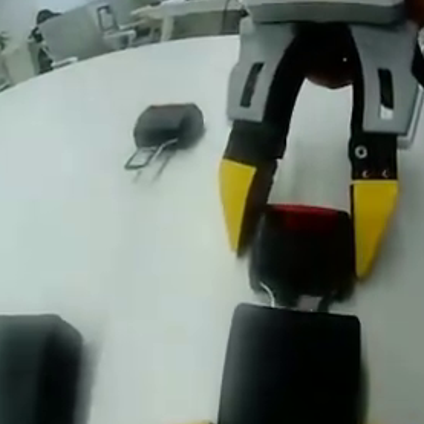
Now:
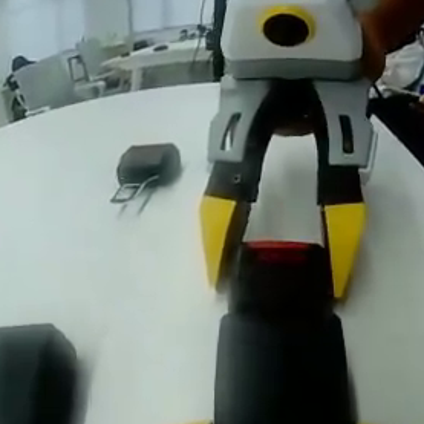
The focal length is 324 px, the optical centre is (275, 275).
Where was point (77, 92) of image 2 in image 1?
[106, 41]
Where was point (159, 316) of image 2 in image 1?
[168, 302]
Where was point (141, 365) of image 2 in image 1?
[147, 356]
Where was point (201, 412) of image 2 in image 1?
[203, 411]
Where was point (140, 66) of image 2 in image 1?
[171, 15]
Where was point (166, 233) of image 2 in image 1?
[181, 206]
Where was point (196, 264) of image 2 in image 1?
[211, 243]
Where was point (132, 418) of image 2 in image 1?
[135, 413]
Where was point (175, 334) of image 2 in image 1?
[183, 324]
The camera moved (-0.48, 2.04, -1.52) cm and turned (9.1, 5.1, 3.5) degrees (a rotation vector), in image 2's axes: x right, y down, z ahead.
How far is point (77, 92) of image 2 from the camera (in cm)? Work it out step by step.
In image 1: (106, 41)
Lens distortion: too large to triangulate
Depth ≈ 205.6 cm
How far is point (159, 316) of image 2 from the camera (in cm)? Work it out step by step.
In image 1: (168, 302)
Lens distortion: too large to triangulate
Depth ≈ 16.4 cm
